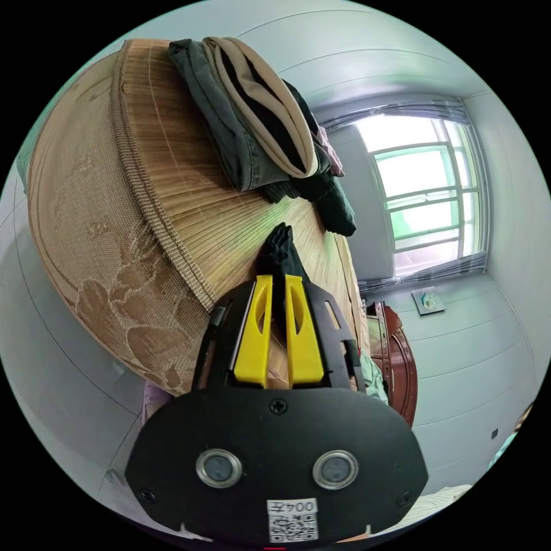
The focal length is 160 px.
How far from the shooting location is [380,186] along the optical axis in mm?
1782

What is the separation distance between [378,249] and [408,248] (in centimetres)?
62.0

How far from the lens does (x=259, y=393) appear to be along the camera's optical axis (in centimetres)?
4.9

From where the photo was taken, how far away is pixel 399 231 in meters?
2.177

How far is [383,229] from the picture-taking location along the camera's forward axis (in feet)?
7.123

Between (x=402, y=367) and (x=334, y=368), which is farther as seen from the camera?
(x=402, y=367)

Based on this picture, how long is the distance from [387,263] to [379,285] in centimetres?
43.8

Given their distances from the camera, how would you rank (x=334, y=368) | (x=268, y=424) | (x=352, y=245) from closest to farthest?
(x=268, y=424)
(x=334, y=368)
(x=352, y=245)

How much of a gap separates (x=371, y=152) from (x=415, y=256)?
1993mm

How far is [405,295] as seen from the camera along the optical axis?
251.1cm

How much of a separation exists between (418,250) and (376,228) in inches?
41.85

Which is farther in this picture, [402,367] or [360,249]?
[360,249]

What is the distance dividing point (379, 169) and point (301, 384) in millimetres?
2629

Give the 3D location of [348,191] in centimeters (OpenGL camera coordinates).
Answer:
(99.3, 123.9, -192.7)

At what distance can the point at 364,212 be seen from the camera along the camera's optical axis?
206.0cm

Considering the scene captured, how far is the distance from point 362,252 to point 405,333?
4.889 feet

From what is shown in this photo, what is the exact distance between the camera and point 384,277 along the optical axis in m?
2.695

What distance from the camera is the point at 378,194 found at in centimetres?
186.5

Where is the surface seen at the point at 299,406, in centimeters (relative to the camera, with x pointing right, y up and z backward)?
(0.8, -4.2, -4.5)

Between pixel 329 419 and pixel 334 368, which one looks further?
pixel 334 368

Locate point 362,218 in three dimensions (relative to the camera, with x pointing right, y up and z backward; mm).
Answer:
(1274, 931, -2126)

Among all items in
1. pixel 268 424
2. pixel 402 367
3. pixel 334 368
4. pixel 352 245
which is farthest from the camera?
pixel 352 245

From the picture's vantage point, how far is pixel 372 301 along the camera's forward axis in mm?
2688
